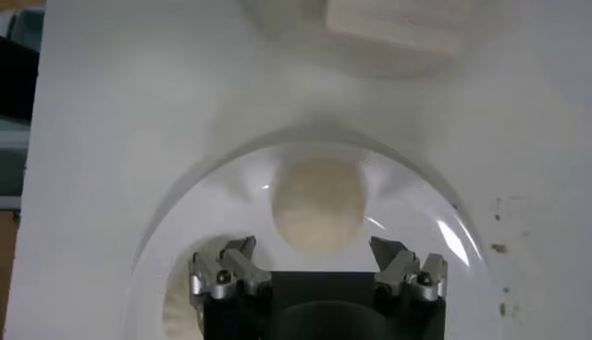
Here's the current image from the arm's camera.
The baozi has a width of 0.081 m.
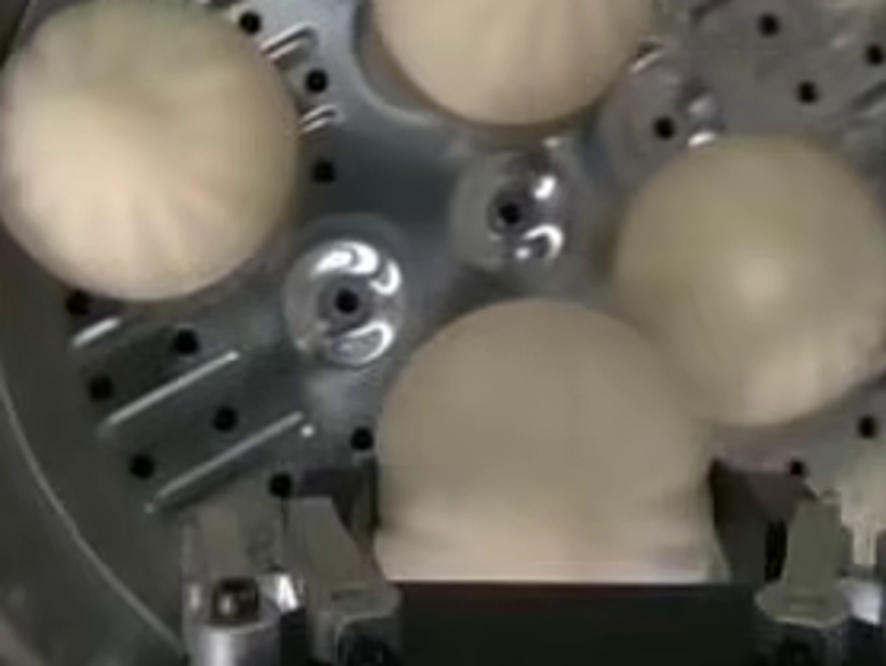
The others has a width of 0.071 m.
